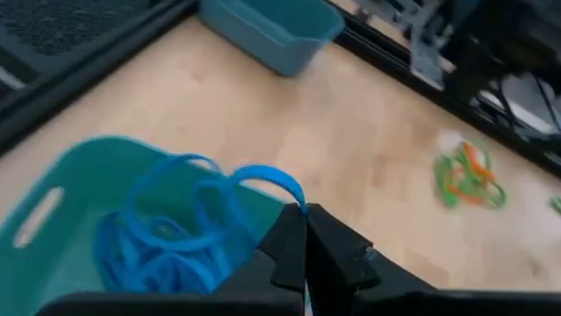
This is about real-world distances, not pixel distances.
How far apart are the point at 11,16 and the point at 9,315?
721 mm

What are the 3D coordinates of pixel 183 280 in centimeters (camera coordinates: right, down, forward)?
(-5.2, 6.6, 18.3)

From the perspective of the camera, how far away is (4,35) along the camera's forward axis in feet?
1.973

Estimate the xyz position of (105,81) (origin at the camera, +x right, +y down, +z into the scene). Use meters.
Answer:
(-0.146, -0.064, 0.285)

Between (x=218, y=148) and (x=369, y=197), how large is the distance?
0.497 feet

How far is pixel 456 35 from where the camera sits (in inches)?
20.52

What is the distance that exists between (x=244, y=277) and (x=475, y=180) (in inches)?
17.38

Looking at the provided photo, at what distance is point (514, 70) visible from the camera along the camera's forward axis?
46.9 centimetres

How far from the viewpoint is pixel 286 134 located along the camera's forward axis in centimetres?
33.9

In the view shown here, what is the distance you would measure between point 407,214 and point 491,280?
101mm

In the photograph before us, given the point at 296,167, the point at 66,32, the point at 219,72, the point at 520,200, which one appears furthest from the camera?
the point at 66,32

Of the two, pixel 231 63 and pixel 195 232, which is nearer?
pixel 195 232

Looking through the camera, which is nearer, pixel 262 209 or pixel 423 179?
pixel 262 209

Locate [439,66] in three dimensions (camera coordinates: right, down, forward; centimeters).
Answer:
(24.8, -14.3, 54.7)

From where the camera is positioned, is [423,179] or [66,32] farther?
[66,32]

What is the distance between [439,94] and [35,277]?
513mm

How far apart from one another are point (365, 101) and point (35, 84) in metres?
0.345

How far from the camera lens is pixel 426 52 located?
56.2 cm

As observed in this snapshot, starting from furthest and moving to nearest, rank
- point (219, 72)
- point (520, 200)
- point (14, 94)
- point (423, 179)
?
1. point (520, 200)
2. point (423, 179)
3. point (219, 72)
4. point (14, 94)

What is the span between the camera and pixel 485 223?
1.263 feet

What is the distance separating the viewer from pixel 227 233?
0.679 feet

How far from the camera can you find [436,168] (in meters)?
0.408

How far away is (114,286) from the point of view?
0.592 ft
